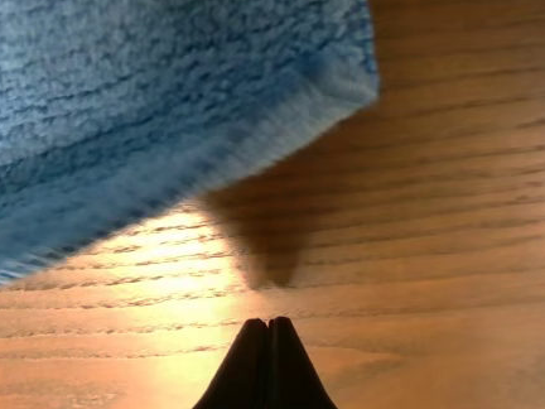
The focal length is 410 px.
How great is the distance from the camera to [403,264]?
0.104 meters

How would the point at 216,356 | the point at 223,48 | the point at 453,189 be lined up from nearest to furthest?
1. the point at 223,48
2. the point at 453,189
3. the point at 216,356

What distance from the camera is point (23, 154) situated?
7.7 cm

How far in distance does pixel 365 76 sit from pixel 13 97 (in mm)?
64

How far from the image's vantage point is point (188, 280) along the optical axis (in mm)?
100

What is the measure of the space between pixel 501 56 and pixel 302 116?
0.040 m

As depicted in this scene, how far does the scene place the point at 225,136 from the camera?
77mm

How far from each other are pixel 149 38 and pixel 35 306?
0.237 ft

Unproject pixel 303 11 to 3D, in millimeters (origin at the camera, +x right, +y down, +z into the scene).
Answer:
(5, -32, 69)

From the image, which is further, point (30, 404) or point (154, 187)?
point (30, 404)

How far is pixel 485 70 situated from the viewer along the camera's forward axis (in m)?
0.080

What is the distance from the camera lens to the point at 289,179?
8.8 centimetres

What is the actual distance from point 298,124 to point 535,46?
1.89 inches

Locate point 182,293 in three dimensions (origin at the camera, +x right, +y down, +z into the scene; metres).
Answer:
(-0.022, 0.022, 0.102)

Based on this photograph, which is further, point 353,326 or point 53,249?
point 353,326

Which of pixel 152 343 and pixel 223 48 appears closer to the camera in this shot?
pixel 223 48

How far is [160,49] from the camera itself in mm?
70

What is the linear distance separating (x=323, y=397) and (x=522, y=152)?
0.223ft

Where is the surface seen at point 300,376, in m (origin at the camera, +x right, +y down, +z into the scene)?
(0.005, 0.030, 0.071)

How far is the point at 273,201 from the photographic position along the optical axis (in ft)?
0.297

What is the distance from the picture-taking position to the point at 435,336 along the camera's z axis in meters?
0.119

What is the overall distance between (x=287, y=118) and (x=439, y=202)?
0.142 feet

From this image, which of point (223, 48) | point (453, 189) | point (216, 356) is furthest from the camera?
point (216, 356)
